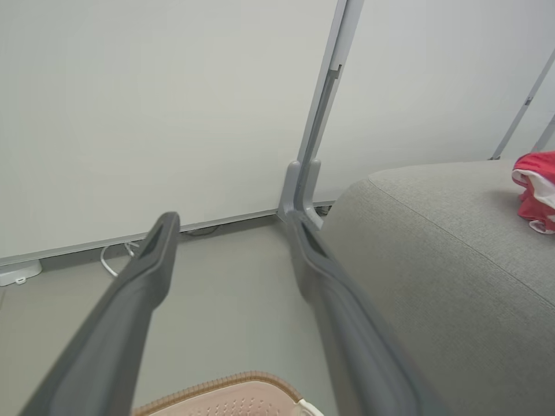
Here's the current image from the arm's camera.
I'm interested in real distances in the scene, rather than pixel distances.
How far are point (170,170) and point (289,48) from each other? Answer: Approximately 0.379 metres
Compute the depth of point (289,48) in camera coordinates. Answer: Approximately 0.618 metres
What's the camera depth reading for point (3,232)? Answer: Approximately 0.488 metres
